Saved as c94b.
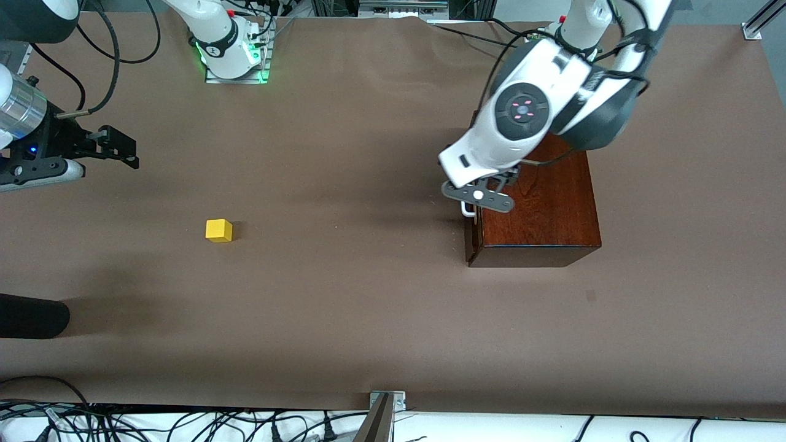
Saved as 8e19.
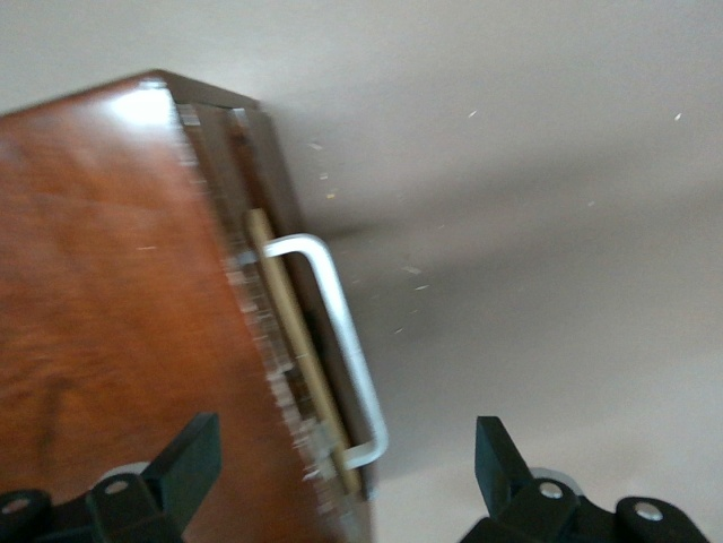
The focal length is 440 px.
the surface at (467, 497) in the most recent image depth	52.0cm
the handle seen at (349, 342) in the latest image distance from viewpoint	27.0cm
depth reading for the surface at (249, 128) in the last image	27.9cm
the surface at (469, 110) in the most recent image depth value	37.7cm
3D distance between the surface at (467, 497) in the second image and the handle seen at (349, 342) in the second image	36.0cm
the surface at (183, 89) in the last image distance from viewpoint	19.1cm
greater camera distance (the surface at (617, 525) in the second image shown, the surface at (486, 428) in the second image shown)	the surface at (486, 428) in the second image shown
